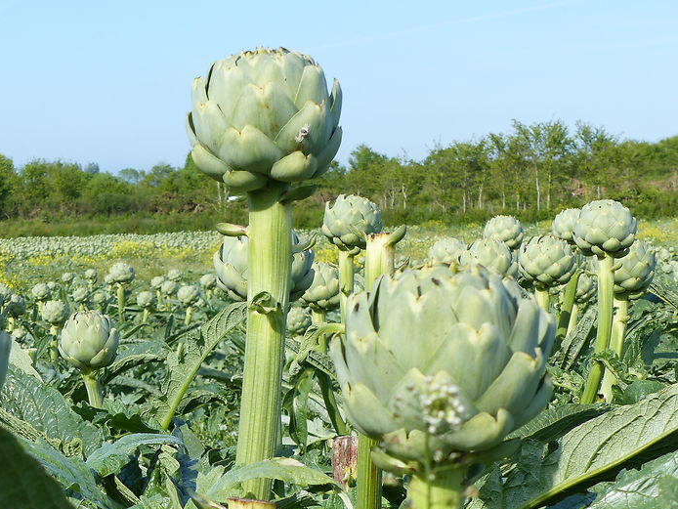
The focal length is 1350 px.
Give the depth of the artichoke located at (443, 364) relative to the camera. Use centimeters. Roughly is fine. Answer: About 79 cm
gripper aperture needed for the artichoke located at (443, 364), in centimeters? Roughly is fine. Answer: About 12 cm
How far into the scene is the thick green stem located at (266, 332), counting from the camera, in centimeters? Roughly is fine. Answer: About 98 cm
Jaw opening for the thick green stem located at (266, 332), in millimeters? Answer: About 25 mm
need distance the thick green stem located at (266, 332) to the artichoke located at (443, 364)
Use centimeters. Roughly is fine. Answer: About 21 cm
